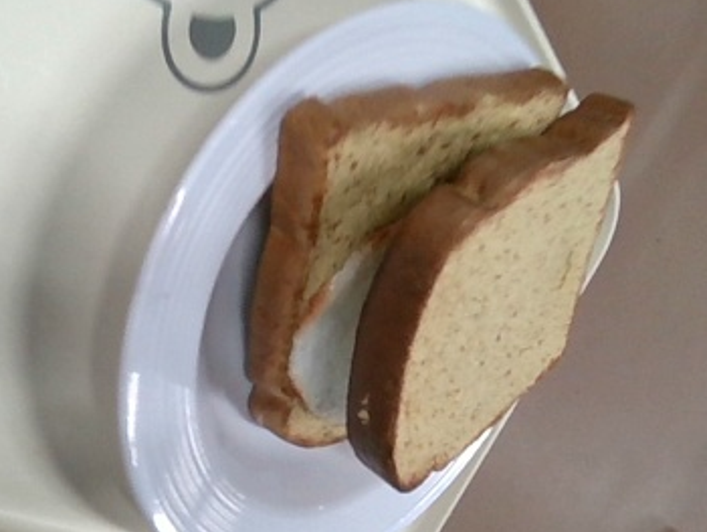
If I'm looking through this camera, how far away is the surface at (124,486)? Answer: 26.6 cm.
How far is the surface at (669,170) beyond the surface at (380,403) as seen from the camera? Answer: 23.1 cm.
farther from camera: the surface at (154,191) than the surface at (560,417)? (yes/no) Answer: No.
Q: distance between the surface at (380,403) and the surface at (154,191)? Answer: 10.1 cm.
is the surface at (172,504) closer than 20 cm to the camera
(yes/no) Answer: No.
